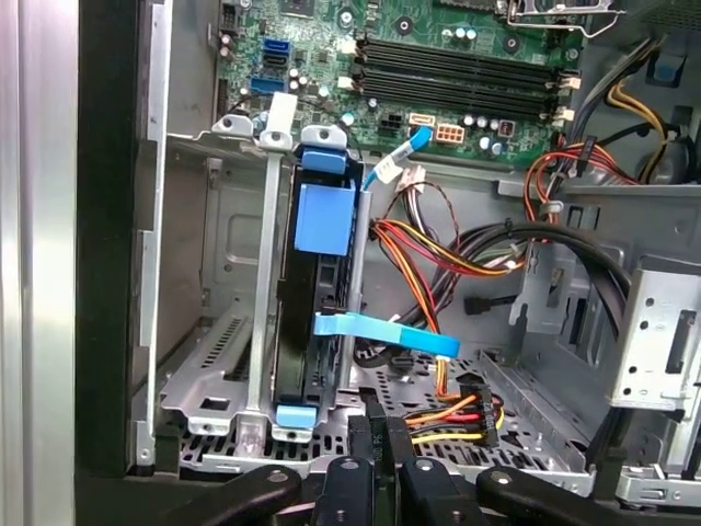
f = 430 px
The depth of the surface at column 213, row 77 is 28.3 cm.
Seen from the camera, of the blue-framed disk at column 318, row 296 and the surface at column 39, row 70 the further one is the surface at column 39, row 70.
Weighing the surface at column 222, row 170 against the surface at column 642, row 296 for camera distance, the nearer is the surface at column 642, row 296.
